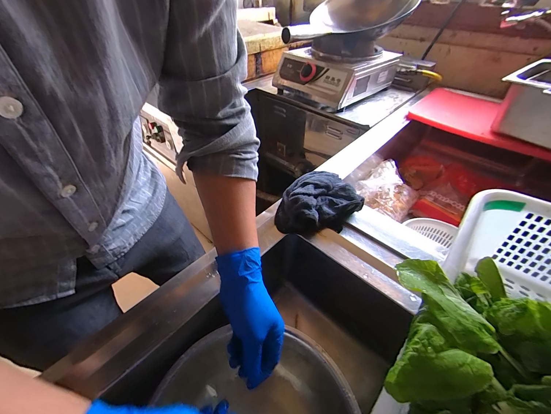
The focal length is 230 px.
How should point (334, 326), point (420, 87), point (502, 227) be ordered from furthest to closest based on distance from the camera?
point (420, 87) → point (334, 326) → point (502, 227)

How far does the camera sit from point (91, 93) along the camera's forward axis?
0.150m

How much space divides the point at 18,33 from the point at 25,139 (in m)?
0.057

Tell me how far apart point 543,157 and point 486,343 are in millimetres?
775

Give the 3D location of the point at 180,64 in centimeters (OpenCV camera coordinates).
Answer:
(-9.3, -13.9, 22.7)

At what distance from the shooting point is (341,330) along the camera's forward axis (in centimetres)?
47.9

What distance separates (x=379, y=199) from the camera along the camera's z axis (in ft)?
2.318

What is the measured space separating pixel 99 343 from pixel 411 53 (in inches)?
54.23

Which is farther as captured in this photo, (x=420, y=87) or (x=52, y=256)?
(x=420, y=87)

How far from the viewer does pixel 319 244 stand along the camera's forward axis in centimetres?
40.6

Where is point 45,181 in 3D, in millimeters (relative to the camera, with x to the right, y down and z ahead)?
(-168, -18, 168)

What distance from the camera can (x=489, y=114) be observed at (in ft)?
2.641

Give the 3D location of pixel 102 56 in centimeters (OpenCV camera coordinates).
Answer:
(-10.8, -9.4, 14.4)

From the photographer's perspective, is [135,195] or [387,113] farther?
[387,113]

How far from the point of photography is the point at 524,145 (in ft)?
2.242

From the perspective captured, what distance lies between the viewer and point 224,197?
0.994 ft

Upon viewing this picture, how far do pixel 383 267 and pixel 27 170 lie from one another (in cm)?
41.9

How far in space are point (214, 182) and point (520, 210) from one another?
1.358ft

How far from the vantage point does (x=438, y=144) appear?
3.506ft

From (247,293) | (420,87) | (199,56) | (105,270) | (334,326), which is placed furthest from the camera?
(420,87)

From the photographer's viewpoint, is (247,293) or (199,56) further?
(247,293)

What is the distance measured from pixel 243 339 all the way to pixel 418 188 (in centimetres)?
83.7

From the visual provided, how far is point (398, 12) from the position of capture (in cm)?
75.8
